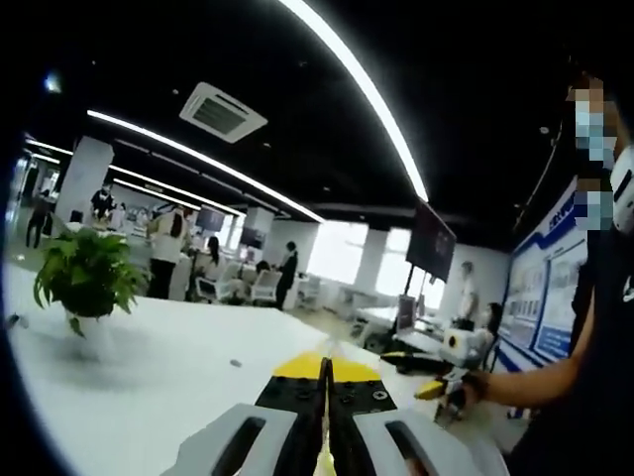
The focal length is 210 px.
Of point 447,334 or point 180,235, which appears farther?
point 180,235

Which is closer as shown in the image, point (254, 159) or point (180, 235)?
point (180, 235)

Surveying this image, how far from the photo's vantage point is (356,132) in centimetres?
216.5

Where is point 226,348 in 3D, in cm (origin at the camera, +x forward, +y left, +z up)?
(62.7, 35.7, -32.3)

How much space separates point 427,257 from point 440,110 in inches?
58.38

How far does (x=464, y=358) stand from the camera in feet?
0.932

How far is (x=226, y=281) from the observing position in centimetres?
253.5

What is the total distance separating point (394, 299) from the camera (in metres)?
4.350

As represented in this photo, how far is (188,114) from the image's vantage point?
1676 mm

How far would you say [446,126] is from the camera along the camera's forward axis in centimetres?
156.7

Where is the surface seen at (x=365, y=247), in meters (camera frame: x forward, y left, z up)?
(5.129, -0.918, 0.227)

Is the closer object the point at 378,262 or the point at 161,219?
the point at 161,219

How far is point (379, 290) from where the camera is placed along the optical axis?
463.5 centimetres

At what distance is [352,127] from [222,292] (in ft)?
8.425

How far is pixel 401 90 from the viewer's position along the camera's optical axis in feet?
4.348

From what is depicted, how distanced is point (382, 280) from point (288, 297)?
6.991ft

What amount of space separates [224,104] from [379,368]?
2.581m
